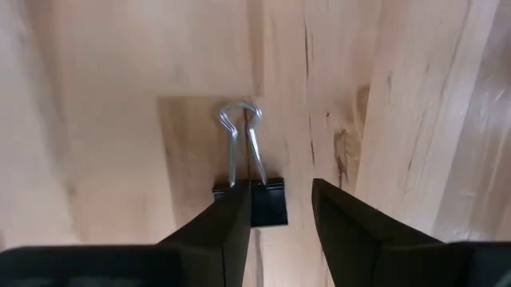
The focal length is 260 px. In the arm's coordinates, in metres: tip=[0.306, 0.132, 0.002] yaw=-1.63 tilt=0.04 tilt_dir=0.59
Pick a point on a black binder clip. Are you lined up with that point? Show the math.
Black binder clip: pixel (268, 216)
Spot straight below the gripper: (284, 182)
Offset right in the image: about -0.006 m
Offset up in the image: about -0.015 m
Image right, in the arm's axes = (cos(yaw), sin(yaw)) = (cos(-1.63), sin(-1.63)) = (-0.059, -0.998)
Image up, in the arm's axes = (-sin(yaw), cos(yaw)) = (0.998, -0.059)
Move = offset right * image right + offset up * image up = -0.006 * (-0.059, -0.998) + (-0.015) * (0.998, -0.059) = (-0.015, 0.007) m
Target = tip + move = (0.306, 0.132) + (-0.015, 0.007) = (0.291, 0.139) m
Distance to move = sqrt((-0.015)^2 + 0.007^2) = 0.017 m
Lined up (within 0.02 m)? 0.017 < 0.02, so yes
